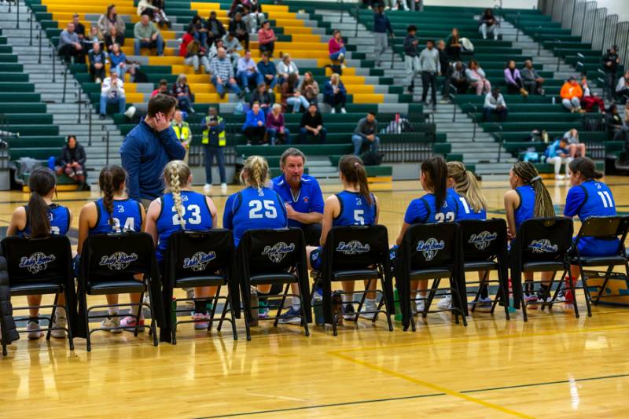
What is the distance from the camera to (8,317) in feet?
20.3

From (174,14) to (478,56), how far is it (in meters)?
9.71

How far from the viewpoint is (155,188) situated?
767cm

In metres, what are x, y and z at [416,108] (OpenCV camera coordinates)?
(2.89, -2.86, 26.92)

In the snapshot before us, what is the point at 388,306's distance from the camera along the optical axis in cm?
713

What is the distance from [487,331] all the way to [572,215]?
1679mm

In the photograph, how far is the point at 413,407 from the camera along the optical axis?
5.09m

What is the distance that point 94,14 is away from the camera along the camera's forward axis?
26156 millimetres

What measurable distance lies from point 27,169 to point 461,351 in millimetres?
14939

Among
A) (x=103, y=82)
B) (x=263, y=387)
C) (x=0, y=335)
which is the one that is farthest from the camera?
(x=103, y=82)

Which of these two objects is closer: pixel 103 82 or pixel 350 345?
pixel 350 345

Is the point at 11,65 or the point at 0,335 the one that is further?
the point at 11,65

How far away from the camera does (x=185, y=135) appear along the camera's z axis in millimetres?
20906

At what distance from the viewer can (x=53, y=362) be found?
6.09 metres

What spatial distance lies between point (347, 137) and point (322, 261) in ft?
57.5

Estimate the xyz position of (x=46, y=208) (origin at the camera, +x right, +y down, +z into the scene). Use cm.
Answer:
(-186, -1, 658)

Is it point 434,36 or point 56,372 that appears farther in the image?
point 434,36

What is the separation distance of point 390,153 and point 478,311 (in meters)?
16.6

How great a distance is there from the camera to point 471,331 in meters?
7.12

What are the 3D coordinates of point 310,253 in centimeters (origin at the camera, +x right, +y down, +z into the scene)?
(-3, 34, 741)

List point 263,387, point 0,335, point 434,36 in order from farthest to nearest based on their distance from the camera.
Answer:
point 434,36
point 0,335
point 263,387

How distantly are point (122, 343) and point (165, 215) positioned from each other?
3.18 feet

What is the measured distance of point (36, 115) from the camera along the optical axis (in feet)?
71.8
